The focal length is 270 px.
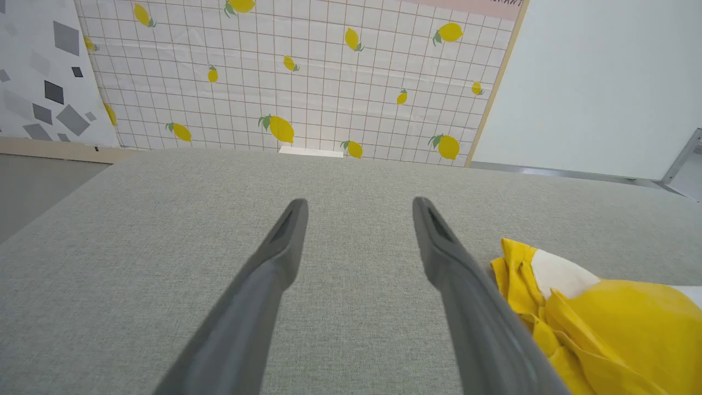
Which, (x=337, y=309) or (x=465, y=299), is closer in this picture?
(x=465, y=299)

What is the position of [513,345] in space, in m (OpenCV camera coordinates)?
(0.034, 0.032, 0.053)

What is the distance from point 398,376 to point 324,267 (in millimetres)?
98

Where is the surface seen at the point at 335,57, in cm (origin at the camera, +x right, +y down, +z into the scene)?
(-4.2, -38.9, 79.0)

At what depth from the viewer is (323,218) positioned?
285 mm

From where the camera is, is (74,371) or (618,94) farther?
(618,94)

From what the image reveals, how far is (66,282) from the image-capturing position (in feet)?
0.65

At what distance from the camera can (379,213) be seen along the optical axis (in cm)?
30.0

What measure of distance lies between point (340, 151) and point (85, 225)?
0.75m

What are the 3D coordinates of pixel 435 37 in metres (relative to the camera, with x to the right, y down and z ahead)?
(0.249, -0.437, 0.766)

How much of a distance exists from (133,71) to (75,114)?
11.70 inches

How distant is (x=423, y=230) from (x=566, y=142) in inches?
56.63

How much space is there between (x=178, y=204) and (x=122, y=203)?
0.06 m

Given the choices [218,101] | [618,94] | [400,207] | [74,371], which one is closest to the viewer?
[74,371]

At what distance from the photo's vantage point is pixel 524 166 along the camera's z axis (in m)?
1.21

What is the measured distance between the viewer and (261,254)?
0.264 ft

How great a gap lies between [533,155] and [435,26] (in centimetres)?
79.6

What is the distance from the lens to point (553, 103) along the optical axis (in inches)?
41.85

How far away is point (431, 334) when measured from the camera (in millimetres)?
190

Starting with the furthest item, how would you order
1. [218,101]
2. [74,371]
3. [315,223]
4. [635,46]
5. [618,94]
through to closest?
[618,94]
[635,46]
[218,101]
[315,223]
[74,371]

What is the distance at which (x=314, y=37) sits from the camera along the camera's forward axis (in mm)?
760

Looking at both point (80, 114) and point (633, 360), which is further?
point (80, 114)

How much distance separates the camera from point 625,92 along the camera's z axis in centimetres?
104.2
